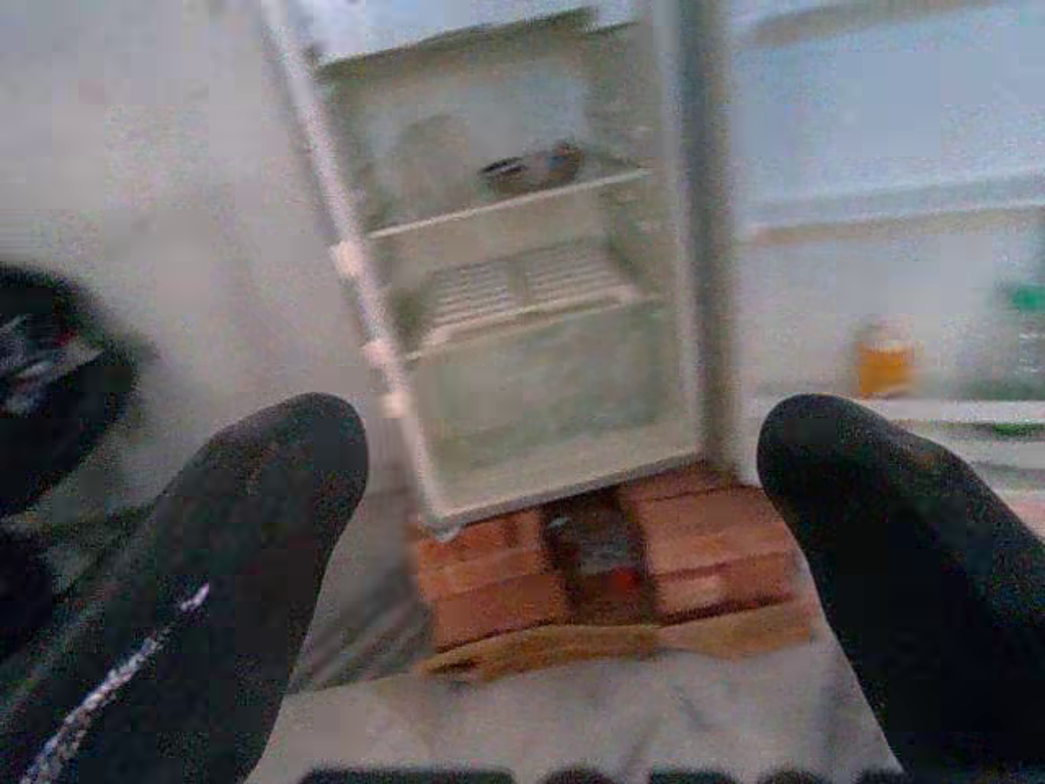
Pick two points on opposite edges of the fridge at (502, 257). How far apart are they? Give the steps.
Real size ≈ 42.8 cm
Edge pixels: (337, 269), (694, 244)
Apparent size = √((694 - 337)² + (269 - 244)²) = 358 px
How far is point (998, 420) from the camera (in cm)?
69.9
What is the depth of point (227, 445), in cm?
7.9
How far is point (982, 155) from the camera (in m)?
0.64
